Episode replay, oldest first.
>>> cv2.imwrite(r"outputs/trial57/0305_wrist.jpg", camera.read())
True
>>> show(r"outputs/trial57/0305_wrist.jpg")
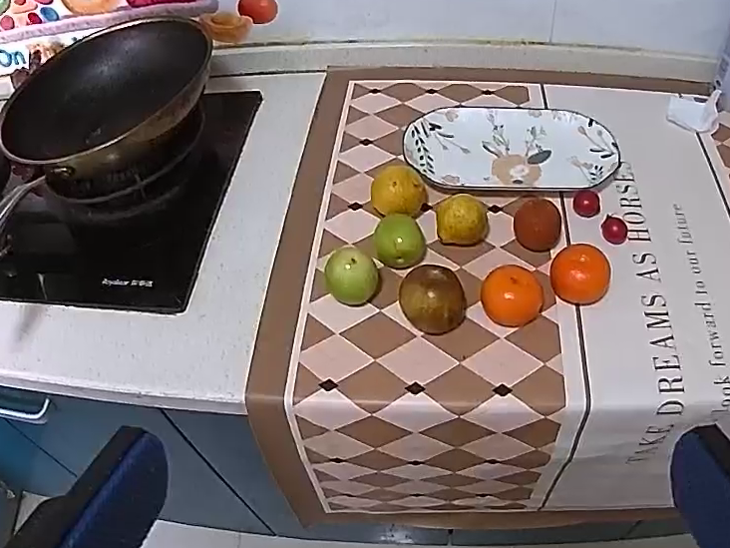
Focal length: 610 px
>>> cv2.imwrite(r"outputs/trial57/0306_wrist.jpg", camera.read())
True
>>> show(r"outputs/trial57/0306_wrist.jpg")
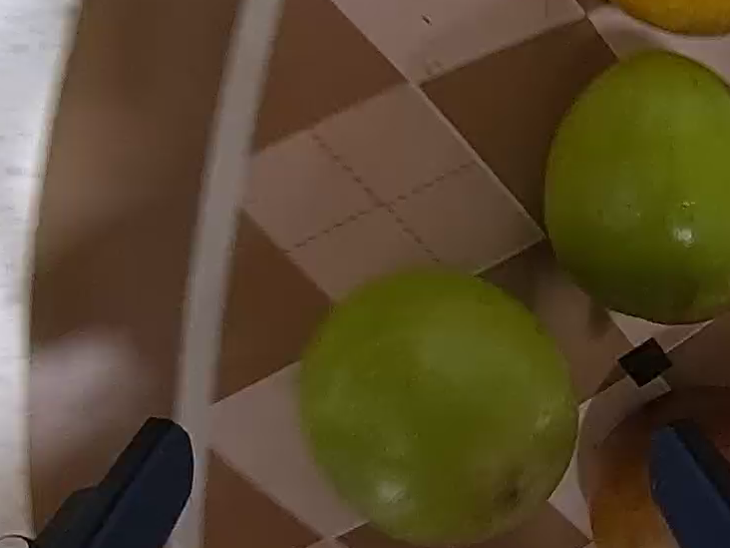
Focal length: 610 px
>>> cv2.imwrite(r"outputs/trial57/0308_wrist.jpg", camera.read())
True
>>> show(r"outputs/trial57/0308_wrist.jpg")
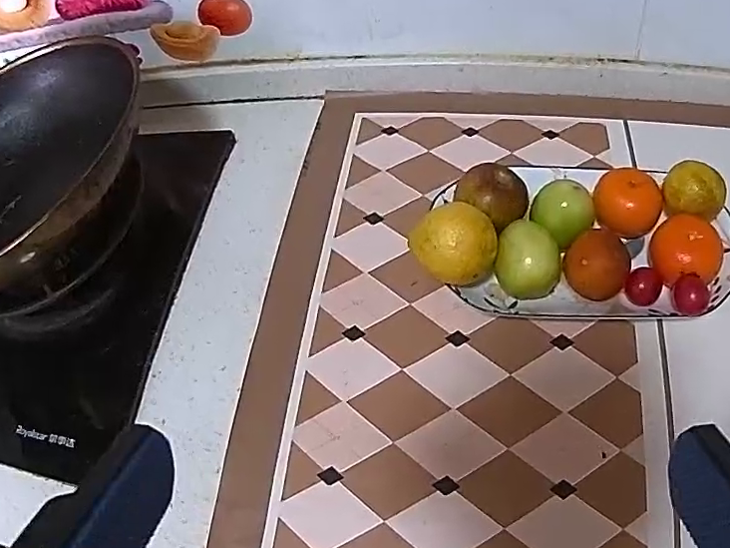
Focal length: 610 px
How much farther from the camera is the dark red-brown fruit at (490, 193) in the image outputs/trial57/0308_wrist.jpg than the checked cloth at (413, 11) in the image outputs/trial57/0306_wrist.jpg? 0.330 m
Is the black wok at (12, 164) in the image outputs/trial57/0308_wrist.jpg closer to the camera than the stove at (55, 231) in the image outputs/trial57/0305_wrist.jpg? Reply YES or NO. YES
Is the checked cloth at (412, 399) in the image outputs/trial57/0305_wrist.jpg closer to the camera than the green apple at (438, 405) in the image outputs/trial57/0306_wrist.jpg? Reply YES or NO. NO
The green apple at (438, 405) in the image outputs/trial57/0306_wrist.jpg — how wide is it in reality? approx. 0.063 m
